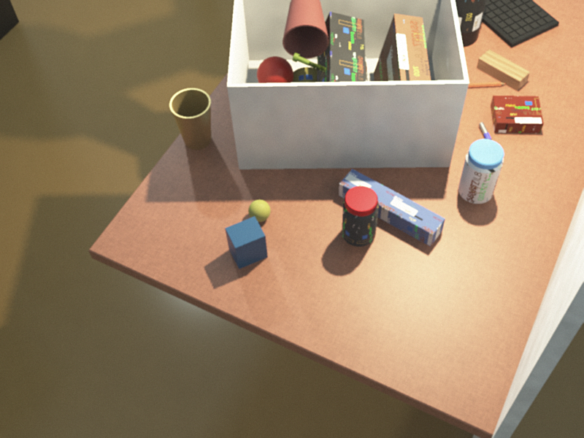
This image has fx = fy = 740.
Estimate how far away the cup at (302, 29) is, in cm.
136.9
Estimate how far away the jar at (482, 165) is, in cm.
136.6
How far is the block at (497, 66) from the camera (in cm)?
149.4
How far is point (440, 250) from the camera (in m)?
1.296
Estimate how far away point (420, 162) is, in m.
1.391
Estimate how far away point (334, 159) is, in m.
1.387
